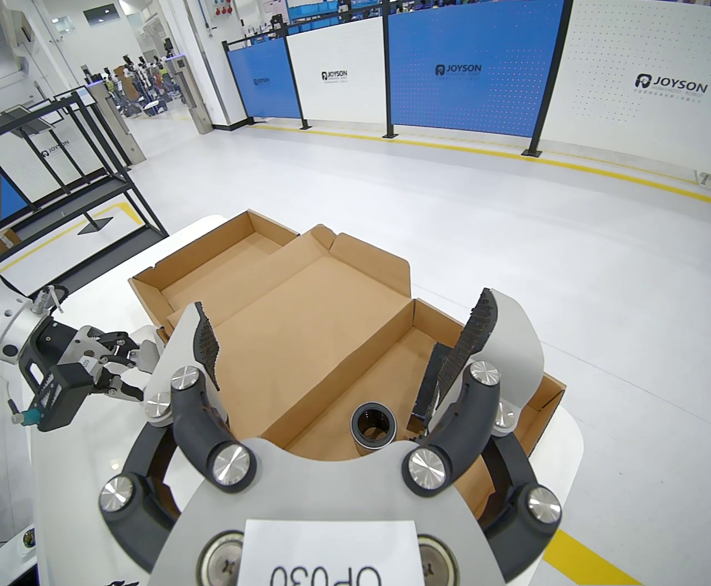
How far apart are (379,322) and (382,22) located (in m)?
2.838

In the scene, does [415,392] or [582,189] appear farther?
[582,189]

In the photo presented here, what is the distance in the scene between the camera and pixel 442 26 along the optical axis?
1.816 meters

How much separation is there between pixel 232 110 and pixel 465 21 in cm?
341.1

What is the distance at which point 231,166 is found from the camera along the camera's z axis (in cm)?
303.2

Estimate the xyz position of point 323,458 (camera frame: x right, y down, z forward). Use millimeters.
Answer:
(-23, 208, 340)

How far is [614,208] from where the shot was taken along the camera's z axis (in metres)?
1.525

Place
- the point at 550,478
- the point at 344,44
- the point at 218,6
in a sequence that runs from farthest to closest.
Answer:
the point at 218,6 > the point at 344,44 > the point at 550,478

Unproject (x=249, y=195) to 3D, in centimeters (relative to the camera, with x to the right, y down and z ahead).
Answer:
(-84.6, -90.1, 243.9)

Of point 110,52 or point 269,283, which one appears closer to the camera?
point 269,283

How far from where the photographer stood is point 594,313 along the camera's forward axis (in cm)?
109.3

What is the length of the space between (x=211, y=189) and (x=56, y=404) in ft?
9.518

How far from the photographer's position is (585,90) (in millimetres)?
1539

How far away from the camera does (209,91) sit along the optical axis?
3.711 m

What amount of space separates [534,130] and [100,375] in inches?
106.38

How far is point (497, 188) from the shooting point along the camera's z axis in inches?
72.36

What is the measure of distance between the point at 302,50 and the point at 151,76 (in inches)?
121.56

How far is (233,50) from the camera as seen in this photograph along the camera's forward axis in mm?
3308

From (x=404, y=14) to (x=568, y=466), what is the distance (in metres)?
2.891

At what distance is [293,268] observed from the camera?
0.506 metres

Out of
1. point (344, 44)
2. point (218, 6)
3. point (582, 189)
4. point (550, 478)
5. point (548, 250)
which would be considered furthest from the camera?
point (218, 6)

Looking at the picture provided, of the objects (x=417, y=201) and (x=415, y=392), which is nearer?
(x=415, y=392)

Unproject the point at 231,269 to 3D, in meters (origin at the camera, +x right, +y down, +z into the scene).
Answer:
(-0.256, -0.054, 0.622)
